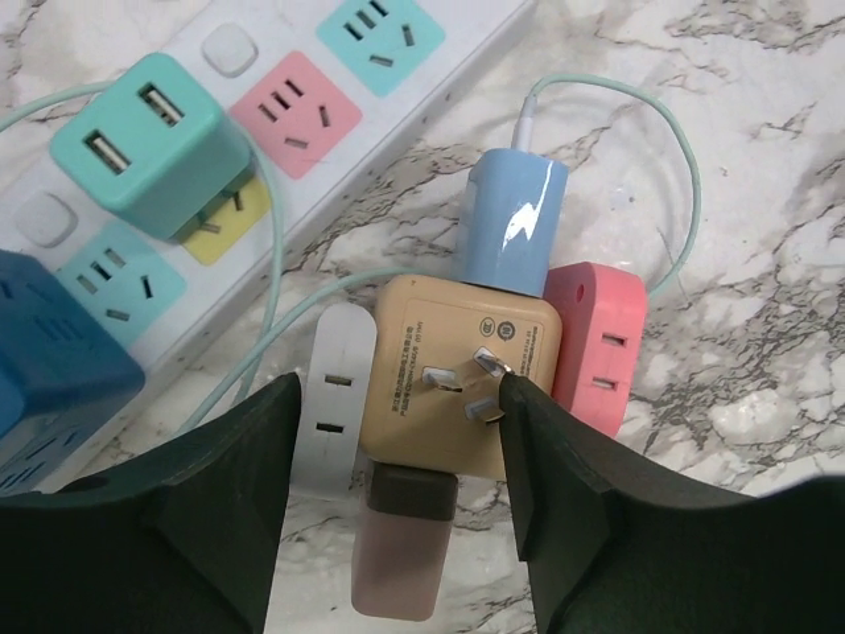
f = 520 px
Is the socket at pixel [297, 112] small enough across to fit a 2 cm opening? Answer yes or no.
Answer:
no
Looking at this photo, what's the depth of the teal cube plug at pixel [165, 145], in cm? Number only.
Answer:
13.1
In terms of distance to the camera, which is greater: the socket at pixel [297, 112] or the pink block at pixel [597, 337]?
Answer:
socket
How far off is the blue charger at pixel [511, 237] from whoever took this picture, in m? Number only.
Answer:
0.154
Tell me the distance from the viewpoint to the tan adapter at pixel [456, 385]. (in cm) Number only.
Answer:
15.1
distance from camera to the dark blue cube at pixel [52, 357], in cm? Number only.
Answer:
13.3
